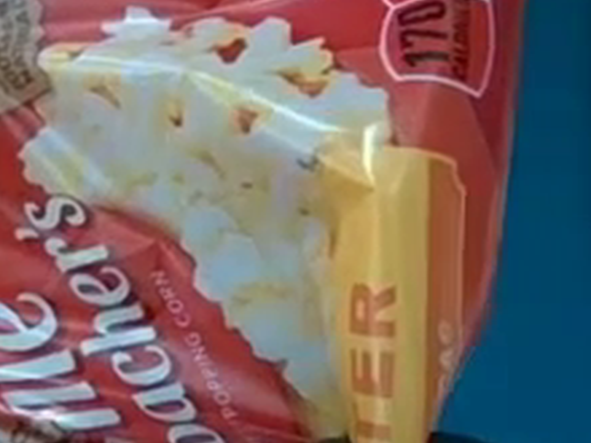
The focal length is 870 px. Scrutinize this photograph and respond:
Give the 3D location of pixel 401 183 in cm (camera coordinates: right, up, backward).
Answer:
(1.1, 0.4, -9.2)

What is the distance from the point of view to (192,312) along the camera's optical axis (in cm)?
12.1

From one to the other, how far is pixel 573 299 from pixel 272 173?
0.332ft

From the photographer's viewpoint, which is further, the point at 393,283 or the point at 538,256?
the point at 538,256

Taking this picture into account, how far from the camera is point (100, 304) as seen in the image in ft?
0.411

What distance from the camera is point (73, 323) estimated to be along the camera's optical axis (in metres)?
0.127

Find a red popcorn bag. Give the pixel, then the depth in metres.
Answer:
(159, 234), 0.120 metres

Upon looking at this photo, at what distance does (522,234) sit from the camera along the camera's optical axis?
7.54 inches

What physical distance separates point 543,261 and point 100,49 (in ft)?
0.363

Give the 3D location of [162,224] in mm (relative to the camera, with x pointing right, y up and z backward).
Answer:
(-18, -1, -120)

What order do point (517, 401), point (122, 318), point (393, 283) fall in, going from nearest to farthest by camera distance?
point (393, 283) < point (122, 318) < point (517, 401)

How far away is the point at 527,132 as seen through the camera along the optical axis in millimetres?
193

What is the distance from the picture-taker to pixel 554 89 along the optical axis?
19.0cm

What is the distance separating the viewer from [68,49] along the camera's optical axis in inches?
4.78

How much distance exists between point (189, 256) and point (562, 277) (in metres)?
0.100

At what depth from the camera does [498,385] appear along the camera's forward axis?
191 millimetres

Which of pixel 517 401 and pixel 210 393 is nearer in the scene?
pixel 210 393

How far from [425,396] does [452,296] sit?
0.037 ft
